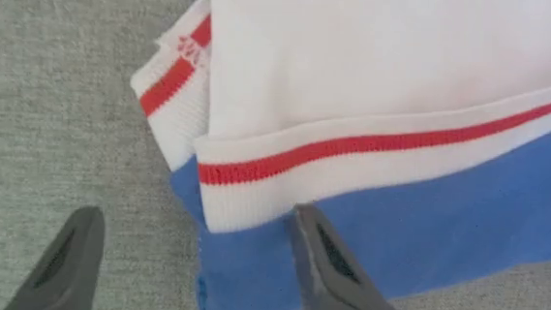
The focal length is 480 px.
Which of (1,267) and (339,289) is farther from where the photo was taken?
(1,267)

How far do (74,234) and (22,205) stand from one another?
2.7 cm

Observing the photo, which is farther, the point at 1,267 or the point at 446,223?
the point at 446,223

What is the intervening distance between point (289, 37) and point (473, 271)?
0.279 feet

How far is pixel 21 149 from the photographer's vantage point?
10.3cm

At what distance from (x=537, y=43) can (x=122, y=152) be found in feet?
0.372

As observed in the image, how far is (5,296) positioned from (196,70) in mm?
70

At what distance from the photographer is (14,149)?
10.2 centimetres

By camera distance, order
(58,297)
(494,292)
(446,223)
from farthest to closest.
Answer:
(494,292)
(446,223)
(58,297)

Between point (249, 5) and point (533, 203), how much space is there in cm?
9.6

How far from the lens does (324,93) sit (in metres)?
0.117

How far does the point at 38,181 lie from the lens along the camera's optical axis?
104 mm

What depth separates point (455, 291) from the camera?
0.490 ft

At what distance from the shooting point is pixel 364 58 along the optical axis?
0.120m

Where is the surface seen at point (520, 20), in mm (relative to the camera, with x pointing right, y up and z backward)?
(65, 36, -133)

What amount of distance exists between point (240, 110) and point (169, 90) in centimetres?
1.7

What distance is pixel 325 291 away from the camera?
8.0 cm

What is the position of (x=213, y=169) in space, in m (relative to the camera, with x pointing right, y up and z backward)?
(-0.014, -0.003, -0.104)

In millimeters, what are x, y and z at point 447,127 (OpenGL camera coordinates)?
(43, 7, -126)

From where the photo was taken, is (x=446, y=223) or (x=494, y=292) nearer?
(x=446, y=223)

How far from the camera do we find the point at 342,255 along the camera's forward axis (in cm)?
9.0

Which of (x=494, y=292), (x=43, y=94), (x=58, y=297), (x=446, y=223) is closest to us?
(x=58, y=297)

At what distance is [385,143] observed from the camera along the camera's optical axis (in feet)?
0.396
